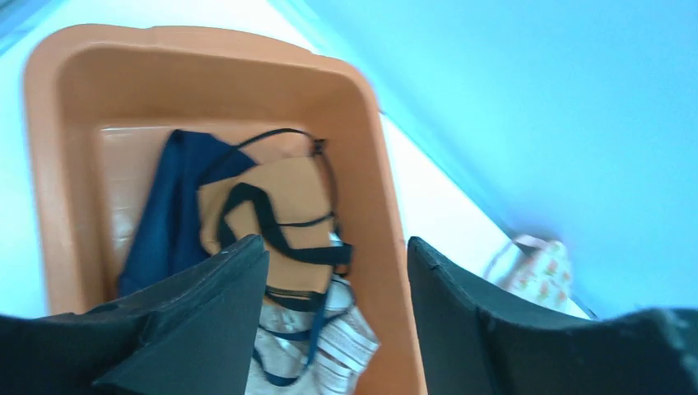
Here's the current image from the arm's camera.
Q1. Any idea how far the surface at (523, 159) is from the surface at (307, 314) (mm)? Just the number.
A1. 407

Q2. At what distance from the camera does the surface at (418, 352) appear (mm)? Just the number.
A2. 352

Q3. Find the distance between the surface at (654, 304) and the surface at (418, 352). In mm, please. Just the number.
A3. 699

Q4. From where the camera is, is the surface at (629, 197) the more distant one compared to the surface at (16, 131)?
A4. yes

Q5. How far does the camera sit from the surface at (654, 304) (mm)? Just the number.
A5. 741

